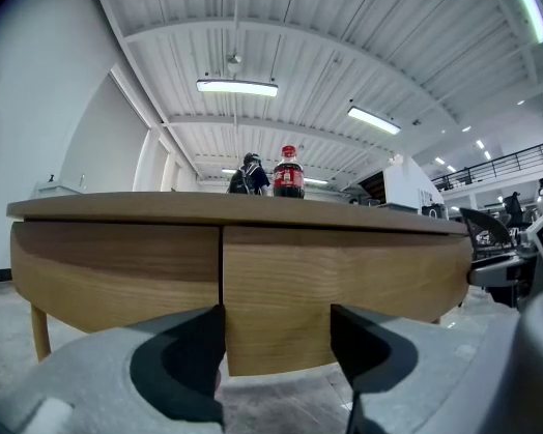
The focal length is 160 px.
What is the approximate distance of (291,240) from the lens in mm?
112

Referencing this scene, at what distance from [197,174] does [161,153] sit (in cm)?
201.3

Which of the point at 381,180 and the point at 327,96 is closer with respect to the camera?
the point at 327,96

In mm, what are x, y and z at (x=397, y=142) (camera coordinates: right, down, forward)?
(3088, -1945, 3089)

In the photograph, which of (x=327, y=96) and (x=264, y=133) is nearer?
(x=327, y=96)

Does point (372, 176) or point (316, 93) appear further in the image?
point (372, 176)

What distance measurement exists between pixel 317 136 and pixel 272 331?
3.742 meters

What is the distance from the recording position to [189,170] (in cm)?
469.8

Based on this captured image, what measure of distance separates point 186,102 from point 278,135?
209.9 cm

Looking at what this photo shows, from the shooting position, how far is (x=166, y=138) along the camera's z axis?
305.2cm

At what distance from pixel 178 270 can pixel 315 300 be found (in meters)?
0.103

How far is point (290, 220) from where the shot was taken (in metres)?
0.102

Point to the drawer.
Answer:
(370, 279)

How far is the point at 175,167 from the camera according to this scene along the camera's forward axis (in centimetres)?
410.7

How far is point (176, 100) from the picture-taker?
2.396m

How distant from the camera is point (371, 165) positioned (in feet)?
14.079

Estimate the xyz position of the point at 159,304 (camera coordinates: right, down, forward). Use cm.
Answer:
(-8.3, 6.2, 9.2)

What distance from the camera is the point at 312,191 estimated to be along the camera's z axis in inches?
223.07
